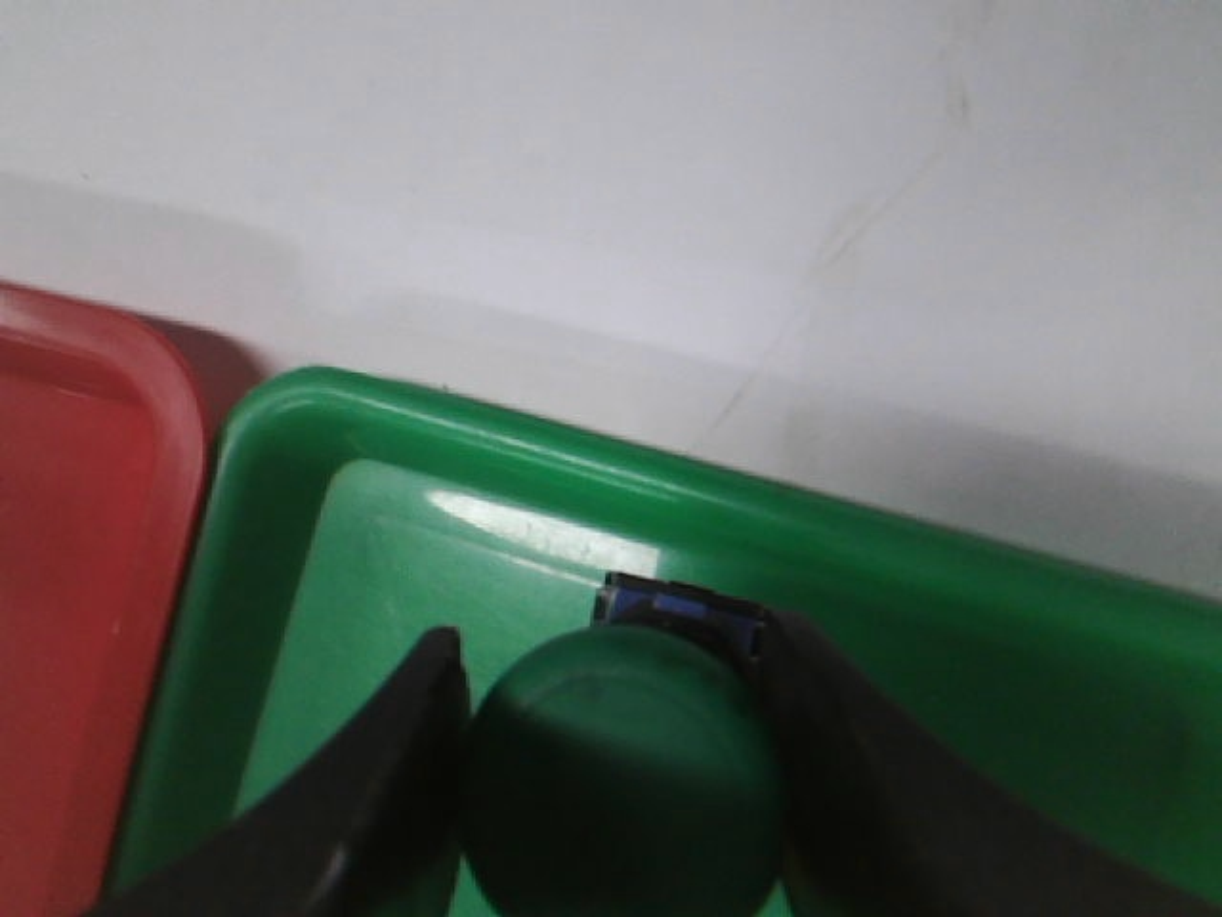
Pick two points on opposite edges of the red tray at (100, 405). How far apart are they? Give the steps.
Actual size ≈ 13.3 cm
Edges: (103, 308), (103, 877)
Size in pixels = 877 − 308 = 569 px
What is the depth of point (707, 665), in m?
0.110
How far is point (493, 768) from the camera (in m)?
0.104
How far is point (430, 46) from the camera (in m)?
0.252
